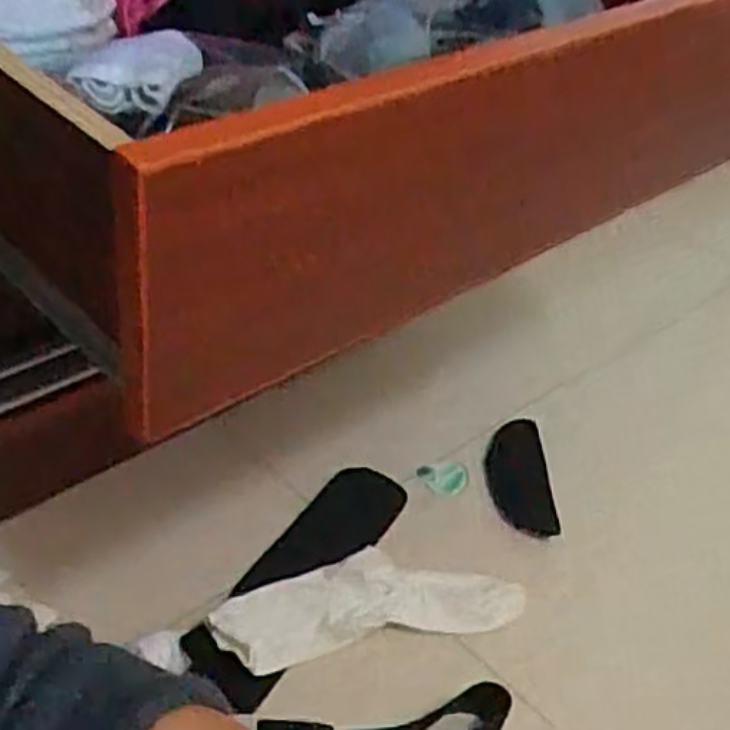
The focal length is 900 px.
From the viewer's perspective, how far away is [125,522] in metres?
0.935

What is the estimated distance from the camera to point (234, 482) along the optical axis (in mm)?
932

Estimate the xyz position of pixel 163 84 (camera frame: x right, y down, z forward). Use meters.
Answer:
(-0.125, -0.172, 0.563)

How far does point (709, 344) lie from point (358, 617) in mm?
742

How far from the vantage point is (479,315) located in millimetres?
1199

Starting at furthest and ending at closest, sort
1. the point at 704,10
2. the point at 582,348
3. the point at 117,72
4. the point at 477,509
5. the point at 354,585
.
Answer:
the point at 582,348 → the point at 477,509 → the point at 354,585 → the point at 704,10 → the point at 117,72

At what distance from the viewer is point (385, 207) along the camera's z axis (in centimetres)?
52.6

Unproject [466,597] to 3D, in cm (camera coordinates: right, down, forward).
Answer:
(9.3, 21.4, 81.5)

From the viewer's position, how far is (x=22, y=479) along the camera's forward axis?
85.3cm

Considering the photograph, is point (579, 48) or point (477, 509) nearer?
point (579, 48)

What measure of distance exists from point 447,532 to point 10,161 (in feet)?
1.740

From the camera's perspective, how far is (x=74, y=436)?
0.820m

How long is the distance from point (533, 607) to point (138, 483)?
427mm

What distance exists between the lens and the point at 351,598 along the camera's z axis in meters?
0.782

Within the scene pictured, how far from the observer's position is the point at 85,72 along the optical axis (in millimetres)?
558

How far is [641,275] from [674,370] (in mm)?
176

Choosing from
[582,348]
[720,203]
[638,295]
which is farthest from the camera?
[720,203]

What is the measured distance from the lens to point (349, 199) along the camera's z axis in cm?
50.2

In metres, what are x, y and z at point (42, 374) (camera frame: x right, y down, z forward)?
(-0.297, 0.009, 0.807)

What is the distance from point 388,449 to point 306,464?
8.9 centimetres

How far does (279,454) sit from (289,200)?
0.497 m

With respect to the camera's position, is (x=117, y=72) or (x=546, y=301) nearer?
(x=117, y=72)

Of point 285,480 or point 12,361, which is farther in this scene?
point 285,480
